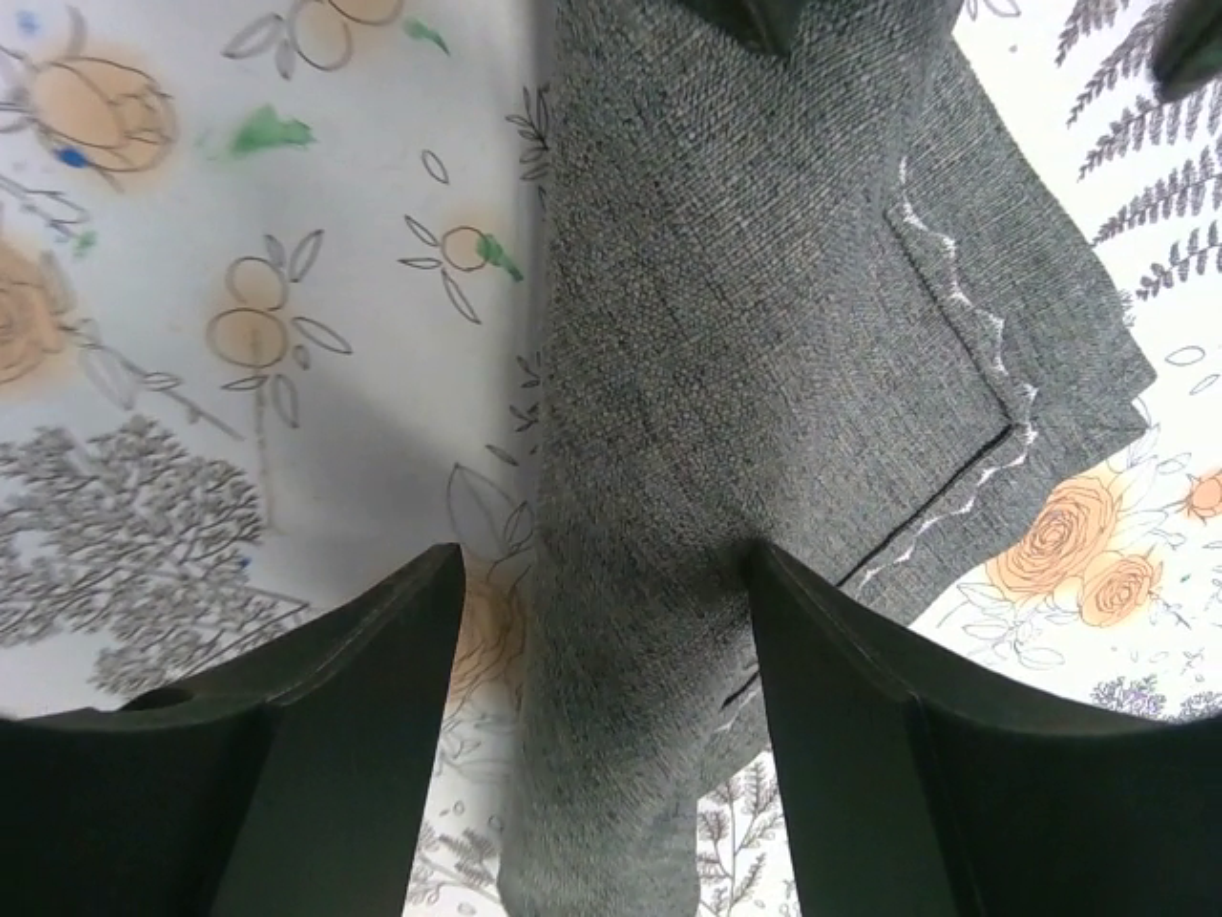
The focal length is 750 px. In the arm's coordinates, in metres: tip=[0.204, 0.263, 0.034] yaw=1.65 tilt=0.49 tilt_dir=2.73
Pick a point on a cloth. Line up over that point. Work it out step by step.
Cloth: pixel (871, 344)
Going straight down, the gripper lands at: (604, 563)
Offset right in the image ≈ 0.067 m
Offset up in the image ≈ 0.034 m
Image right, in the arm's axes = (cos(yaw), sin(yaw)) = (cos(1.65), sin(1.65)) = (-0.079, 0.997)
Image up, in the arm's axes = (-sin(yaw), cos(yaw)) = (-0.997, -0.079)
Move = offset right × image right + offset up × image up = 0.067 × (-0.079, 0.997) + 0.034 × (-0.997, -0.079) = (-0.039, 0.064) m
Goal = tip + move = (0.204, 0.263) + (-0.039, 0.064) = (0.165, 0.327) m
Distance to move = √((-0.039)² + 0.064²) = 0.075 m
Lined up before moving (within 0.02 m)? 0.075 ≥ 0.02, so no
